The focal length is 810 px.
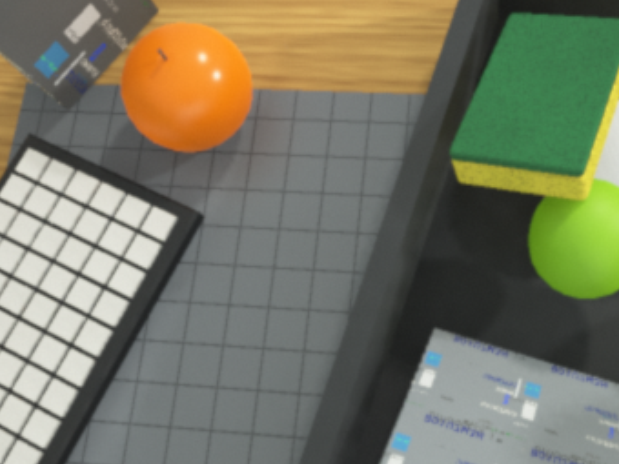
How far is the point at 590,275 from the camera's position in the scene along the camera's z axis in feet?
1.23

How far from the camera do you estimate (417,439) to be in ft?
1.25

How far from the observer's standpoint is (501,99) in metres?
0.40

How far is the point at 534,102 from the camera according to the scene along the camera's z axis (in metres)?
0.39

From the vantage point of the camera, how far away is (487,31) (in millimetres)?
483

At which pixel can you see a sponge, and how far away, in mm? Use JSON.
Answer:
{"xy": [545, 104], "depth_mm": 388}

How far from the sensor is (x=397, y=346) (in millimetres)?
465

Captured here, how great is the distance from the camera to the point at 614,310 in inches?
17.49

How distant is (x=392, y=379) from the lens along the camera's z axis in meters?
0.46
